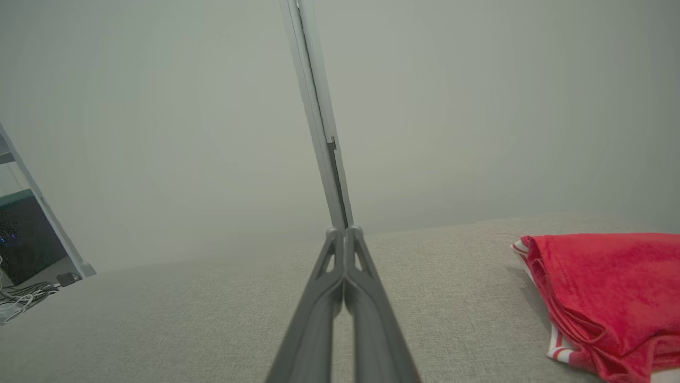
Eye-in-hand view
Q: Compared with the surface at x=222, y=351, is the surface at x=78, y=88 farther from the camera? Yes or no?
A: yes
Q: From the camera's point of view, how much farther is the surface at x=159, y=32 than the surface at x=240, y=336? No need to be exact.
A: around 36 cm
Q: Quick one: depth of the surface at x=195, y=310? No need to be exact.
A: around 32 cm
Q: How much is the distance from the surface at x=542, y=262 to the surface at x=78, y=88? No need to be exact.
A: around 109 cm
